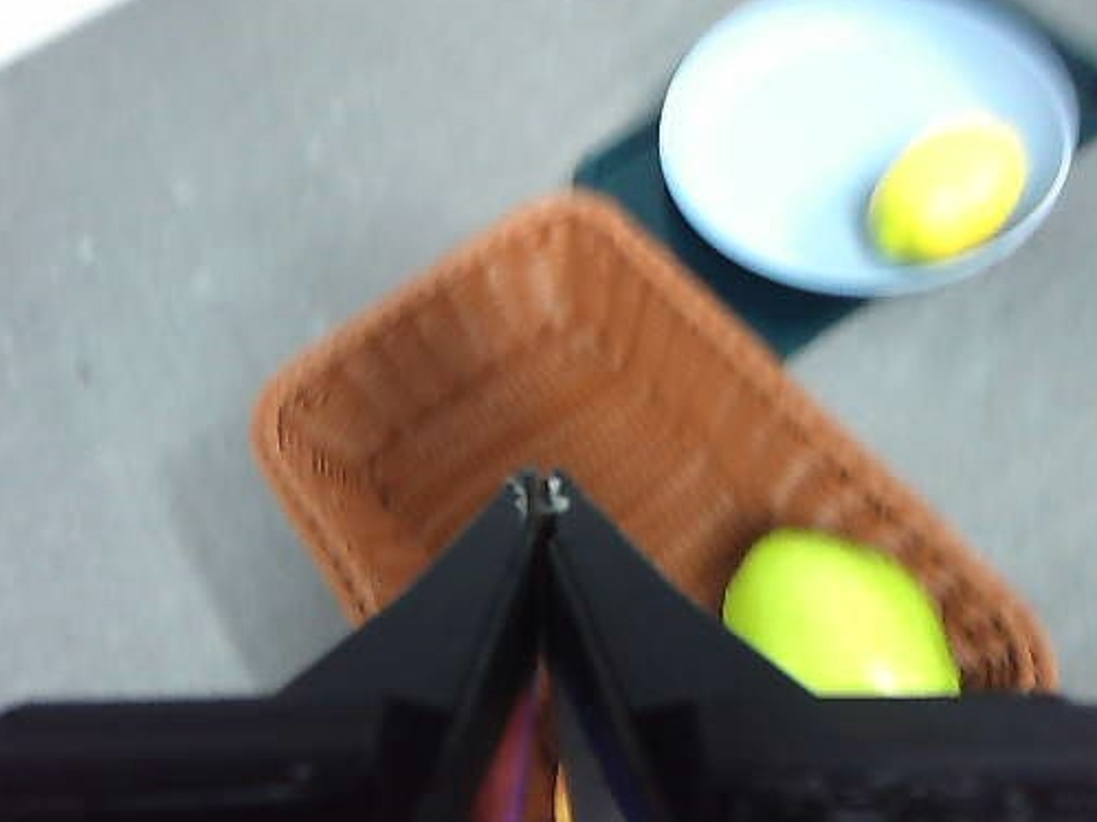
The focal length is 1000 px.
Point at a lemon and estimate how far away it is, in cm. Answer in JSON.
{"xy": [946, 190], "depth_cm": 45.5}
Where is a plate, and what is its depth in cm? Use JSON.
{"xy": [810, 104], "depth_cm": 56.7}
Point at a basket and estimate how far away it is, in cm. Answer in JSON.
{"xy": [546, 370], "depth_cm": 49.6}
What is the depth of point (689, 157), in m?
0.545
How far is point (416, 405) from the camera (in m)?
0.489
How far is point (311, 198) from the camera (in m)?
0.593
